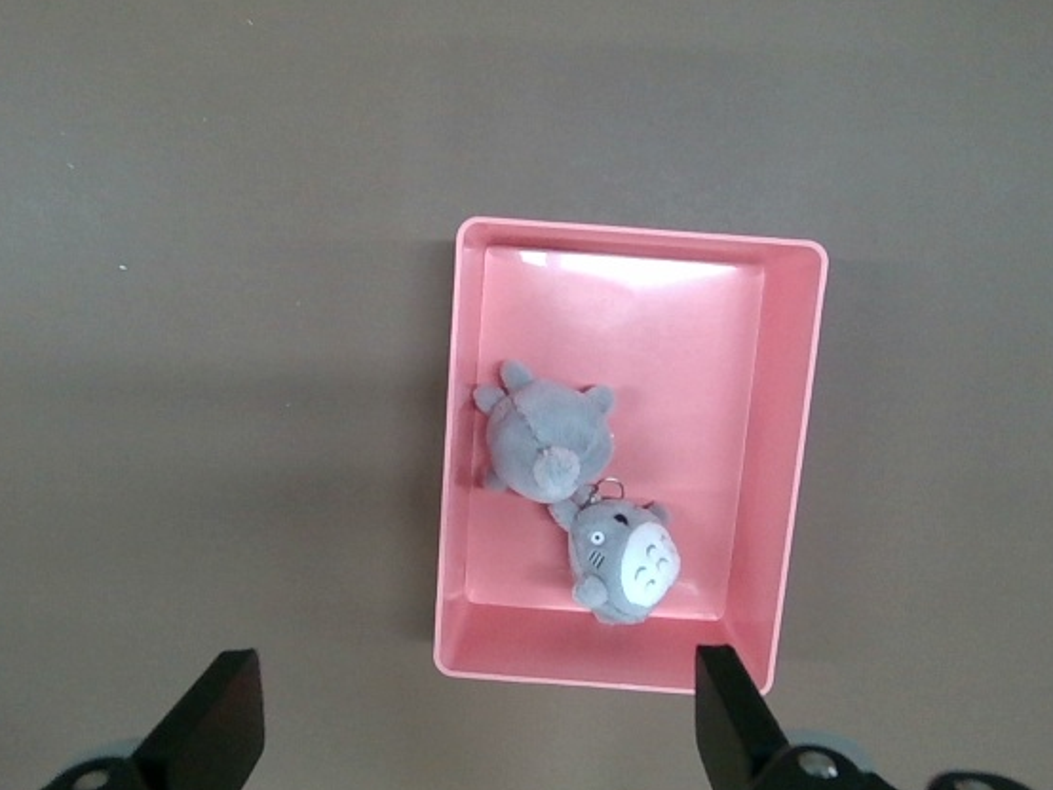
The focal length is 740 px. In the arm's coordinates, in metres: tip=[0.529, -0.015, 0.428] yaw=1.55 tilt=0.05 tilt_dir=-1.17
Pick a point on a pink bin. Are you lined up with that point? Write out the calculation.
Pink bin: pixel (778, 447)
Where the gripper would land: (530, 405)
Gap right in the image ≈ 0.178 m
Gap up in the image ≈ -0.030 m
Image right, in the arm's axes = (cos(yaw), sin(yaw)) = (cos(1.55), sin(1.55)) = (0.021, 1.000)
Image up, in the arm's axes = (-sin(yaw), cos(yaw)) = (-1.000, 0.021)
Move = gap right * image right + gap up * image up = 0.178 * (0.021, 1.000) + (-0.030) * (-1.000, 0.021) = (0.034, 0.177) m
Goal = tip + move = (0.529, -0.015) + (0.034, 0.177) = (0.563, 0.162) m
Length of the move = sqrt(0.034^2 + 0.177^2) = 0.180 m
Lined up (within 0.02 m)? 0.180 >= 0.02, so no
